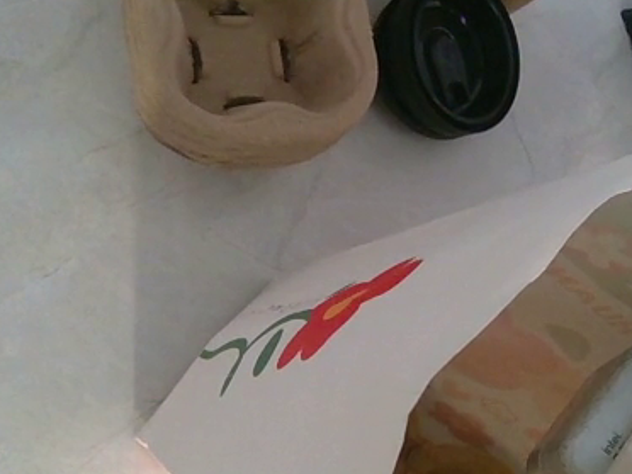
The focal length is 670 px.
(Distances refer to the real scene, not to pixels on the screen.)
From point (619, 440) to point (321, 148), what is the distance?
20.0 cm

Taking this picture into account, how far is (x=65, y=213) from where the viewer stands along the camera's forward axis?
0.331 meters

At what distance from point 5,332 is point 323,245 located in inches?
6.55

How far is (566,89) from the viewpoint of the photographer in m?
0.469

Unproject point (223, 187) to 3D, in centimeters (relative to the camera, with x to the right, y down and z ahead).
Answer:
(-4.9, -2.6, 36.3)

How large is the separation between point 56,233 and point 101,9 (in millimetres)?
121

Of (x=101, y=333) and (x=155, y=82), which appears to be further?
(x=101, y=333)

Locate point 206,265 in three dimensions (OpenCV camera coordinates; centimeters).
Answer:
(-5.7, 1.6, 35.0)

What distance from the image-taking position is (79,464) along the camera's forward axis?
0.307 metres

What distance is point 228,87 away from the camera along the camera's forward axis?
0.329m

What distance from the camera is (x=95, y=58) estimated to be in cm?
35.3

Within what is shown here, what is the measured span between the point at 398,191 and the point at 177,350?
16.1 cm

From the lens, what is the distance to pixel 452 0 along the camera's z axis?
398mm

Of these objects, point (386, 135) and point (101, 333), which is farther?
point (386, 135)

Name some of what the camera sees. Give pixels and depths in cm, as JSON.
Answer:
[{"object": "loose black lid", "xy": [449, 53], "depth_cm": 40.4}]

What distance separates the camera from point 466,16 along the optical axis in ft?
1.335

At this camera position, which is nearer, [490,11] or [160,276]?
[160,276]

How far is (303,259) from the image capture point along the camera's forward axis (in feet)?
1.210
